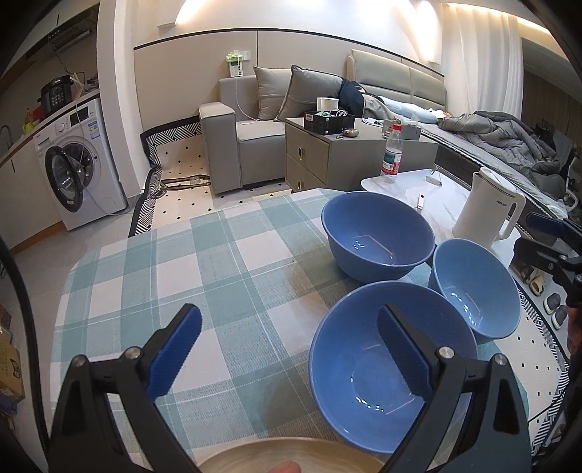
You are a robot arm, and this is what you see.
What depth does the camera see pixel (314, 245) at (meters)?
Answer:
0.382 m
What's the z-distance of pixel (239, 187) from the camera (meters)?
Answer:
1.377 m
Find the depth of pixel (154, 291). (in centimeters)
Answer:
29.9 cm
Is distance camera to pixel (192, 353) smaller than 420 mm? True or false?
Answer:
true
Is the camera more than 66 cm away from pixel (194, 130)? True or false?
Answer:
true
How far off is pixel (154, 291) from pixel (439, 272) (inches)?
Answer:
17.0 in
